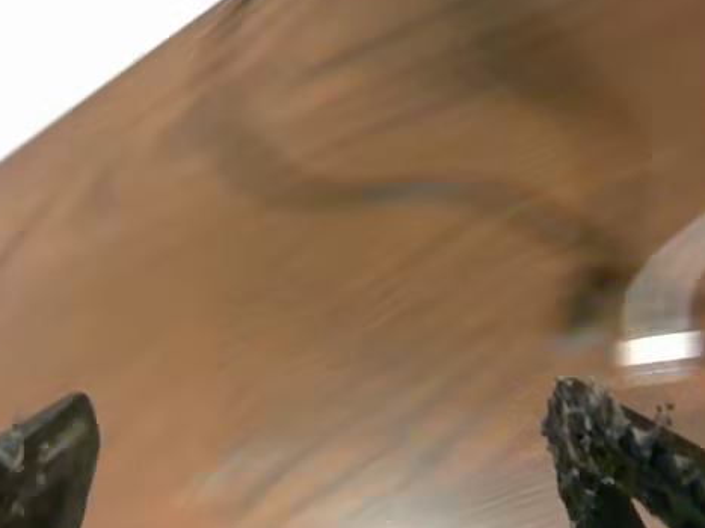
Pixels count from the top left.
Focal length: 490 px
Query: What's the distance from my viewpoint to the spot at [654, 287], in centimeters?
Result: 25.8 cm
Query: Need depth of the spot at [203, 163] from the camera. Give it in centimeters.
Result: 33.7 cm
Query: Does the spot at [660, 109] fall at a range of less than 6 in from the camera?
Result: no
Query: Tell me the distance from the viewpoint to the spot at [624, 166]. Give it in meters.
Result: 0.266 m
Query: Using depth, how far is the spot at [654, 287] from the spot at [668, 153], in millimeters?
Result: 69 mm
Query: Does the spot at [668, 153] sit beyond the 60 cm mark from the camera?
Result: no
